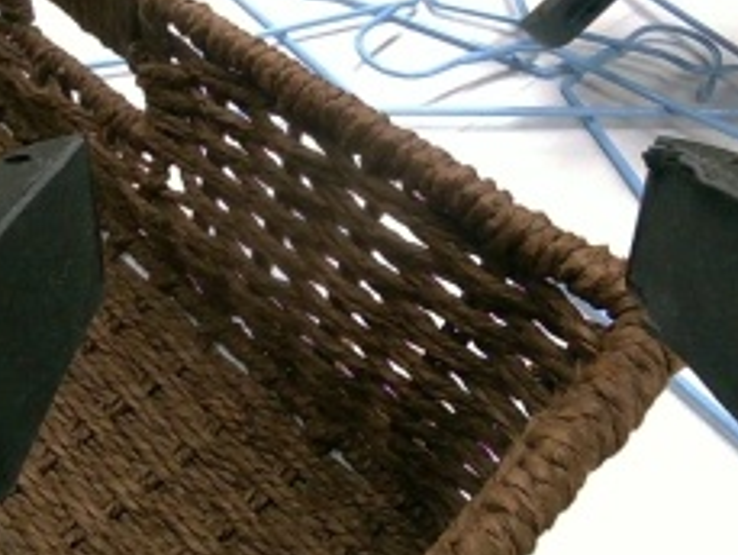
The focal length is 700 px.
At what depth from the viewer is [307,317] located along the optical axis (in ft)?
0.617

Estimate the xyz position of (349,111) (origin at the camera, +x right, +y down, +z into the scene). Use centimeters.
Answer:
(-0.4, -3.5, 14.4)

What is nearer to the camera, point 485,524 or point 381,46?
point 485,524

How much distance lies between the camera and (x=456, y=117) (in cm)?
33.6

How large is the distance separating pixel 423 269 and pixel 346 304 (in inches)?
1.21

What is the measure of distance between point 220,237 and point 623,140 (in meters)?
0.222

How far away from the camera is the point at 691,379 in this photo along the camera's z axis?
0.256 meters

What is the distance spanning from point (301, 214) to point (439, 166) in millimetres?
50

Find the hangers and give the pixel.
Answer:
(604, 62)

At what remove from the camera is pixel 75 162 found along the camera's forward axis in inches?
3.56

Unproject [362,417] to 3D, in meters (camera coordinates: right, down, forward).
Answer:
(-0.002, 0.039, 0.199)

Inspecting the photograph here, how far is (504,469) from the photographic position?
0.100m

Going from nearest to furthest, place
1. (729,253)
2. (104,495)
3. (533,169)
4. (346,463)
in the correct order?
(729,253), (104,495), (346,463), (533,169)

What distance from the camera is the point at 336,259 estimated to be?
0.170 meters

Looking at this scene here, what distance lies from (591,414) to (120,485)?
0.150 meters

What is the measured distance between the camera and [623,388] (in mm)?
104

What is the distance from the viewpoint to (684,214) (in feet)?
0.304

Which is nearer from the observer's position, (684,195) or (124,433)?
(684,195)
